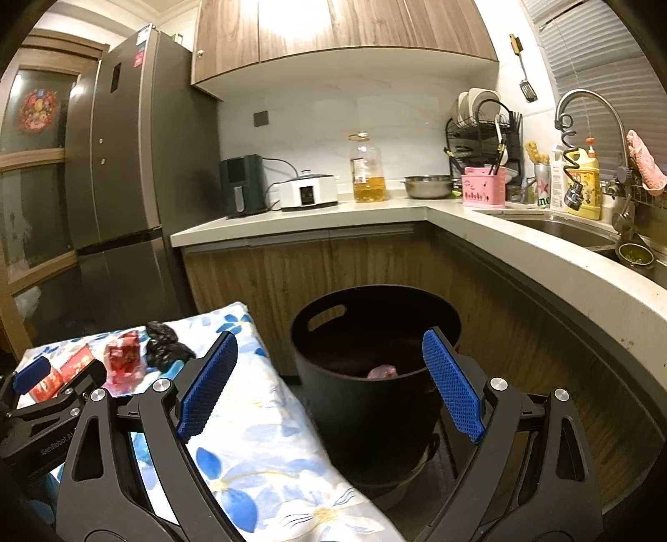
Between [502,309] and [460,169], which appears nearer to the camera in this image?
[502,309]

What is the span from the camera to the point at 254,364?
372mm

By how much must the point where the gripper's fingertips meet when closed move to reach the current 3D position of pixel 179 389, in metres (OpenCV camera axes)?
(-0.051, 0.005, -0.063)

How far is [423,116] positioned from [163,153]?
1.315 meters

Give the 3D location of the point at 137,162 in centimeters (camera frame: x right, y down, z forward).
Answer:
(-70.6, -37.7, 67.7)

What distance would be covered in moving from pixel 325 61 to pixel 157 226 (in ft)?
3.425

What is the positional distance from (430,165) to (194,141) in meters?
1.255

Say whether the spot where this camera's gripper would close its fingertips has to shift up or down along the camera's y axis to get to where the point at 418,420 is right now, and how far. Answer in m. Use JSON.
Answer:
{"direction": "down", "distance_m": 0.150}

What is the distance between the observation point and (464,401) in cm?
6.8

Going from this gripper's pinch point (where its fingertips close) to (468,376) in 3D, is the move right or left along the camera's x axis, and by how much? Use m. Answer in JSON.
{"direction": "right", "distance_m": 0.047}

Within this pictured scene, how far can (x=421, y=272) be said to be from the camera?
2.888ft

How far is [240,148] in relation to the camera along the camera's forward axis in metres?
1.295

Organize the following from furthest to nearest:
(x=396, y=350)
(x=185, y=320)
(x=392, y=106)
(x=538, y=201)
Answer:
(x=392, y=106) → (x=538, y=201) → (x=185, y=320) → (x=396, y=350)

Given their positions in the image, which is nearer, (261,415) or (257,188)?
(261,415)

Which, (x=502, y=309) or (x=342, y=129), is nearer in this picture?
(x=502, y=309)

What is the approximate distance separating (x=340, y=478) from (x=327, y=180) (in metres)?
1.065

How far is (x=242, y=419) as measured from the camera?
25.4 cm

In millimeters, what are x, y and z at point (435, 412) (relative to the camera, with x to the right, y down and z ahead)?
(136, 190, 268)

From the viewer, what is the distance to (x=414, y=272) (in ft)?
2.894

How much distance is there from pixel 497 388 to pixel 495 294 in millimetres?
454

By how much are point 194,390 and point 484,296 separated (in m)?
0.560

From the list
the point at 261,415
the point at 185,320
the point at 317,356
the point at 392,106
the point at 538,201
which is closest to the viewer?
the point at 261,415

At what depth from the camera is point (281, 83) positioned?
3.724 ft

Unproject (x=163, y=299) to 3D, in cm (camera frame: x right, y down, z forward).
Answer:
(-66.0, 13.4, 84.2)

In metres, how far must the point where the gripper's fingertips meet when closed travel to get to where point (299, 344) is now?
0.228

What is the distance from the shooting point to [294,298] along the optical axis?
0.940 meters

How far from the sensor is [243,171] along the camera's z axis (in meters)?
1.124
